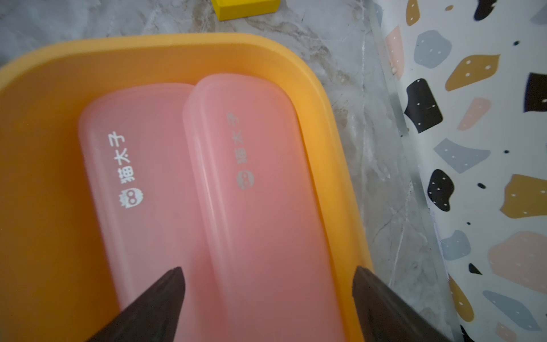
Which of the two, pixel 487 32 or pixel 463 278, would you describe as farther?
pixel 463 278

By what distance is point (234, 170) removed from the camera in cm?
9.7

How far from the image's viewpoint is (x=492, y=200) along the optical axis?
0.651 feet

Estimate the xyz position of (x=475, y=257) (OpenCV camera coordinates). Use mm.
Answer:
(241, 96, 224)

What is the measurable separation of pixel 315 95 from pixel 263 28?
0.109 metres

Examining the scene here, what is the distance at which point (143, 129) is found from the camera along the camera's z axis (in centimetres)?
10.4

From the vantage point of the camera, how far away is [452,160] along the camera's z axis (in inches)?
8.69

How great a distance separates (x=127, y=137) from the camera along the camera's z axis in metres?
0.102

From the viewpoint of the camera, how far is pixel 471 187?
21.2 cm

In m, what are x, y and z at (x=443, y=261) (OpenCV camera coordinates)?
(0.230, 0.113, 0.253)

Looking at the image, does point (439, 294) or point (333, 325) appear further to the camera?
point (439, 294)

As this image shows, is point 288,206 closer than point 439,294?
Yes

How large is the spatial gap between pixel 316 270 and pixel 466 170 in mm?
218

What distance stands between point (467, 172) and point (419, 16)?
0.171 m

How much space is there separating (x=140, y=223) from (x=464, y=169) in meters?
0.307

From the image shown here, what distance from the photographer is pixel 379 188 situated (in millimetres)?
207

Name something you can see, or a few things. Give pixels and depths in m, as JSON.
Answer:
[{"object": "orange bin", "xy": [183, 44], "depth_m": 0.094}]

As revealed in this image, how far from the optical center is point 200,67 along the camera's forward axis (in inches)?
4.22
